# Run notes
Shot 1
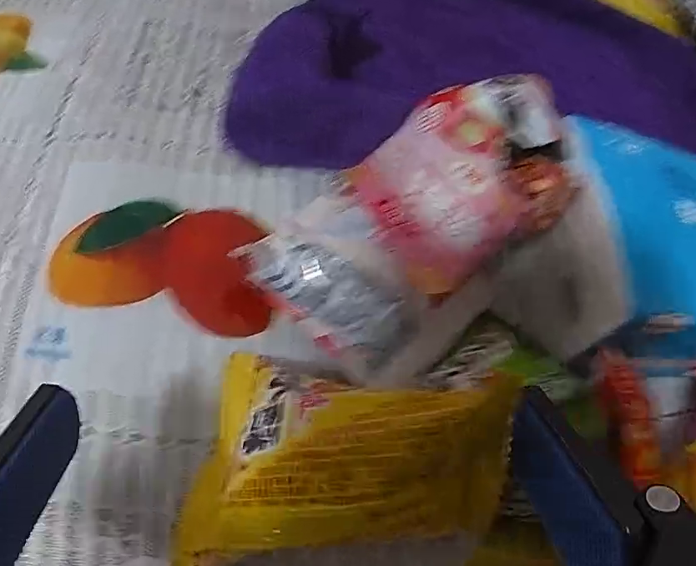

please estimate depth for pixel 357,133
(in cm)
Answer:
19.0cm
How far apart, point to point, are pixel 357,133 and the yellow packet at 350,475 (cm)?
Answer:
13.0cm
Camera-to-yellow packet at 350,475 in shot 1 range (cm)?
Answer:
10.4cm
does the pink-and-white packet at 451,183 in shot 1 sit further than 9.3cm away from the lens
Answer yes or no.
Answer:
yes
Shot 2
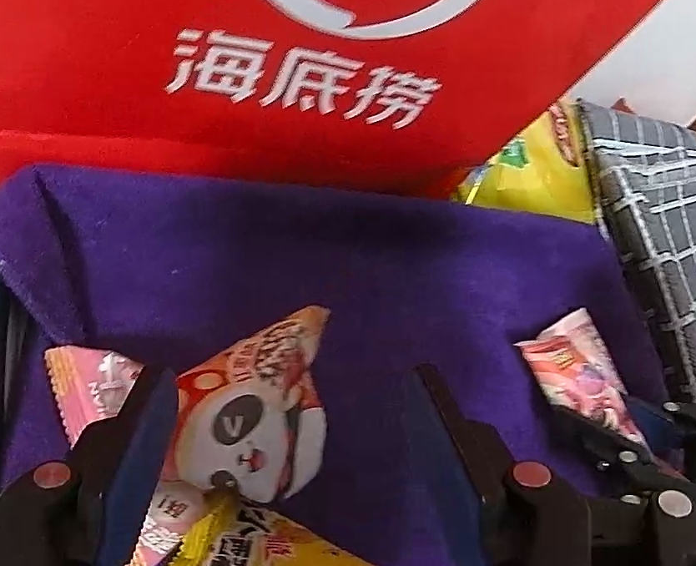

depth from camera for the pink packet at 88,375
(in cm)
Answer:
14.8cm
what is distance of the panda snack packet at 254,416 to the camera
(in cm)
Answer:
13.2cm
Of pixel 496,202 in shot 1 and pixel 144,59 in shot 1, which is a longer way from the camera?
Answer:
pixel 144,59 in shot 1
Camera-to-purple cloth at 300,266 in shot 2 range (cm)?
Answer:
22.8cm
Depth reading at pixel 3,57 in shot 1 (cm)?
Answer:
20.4cm
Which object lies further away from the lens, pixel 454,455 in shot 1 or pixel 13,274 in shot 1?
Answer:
pixel 13,274 in shot 1
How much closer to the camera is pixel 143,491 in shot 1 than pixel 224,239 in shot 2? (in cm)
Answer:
7.8cm
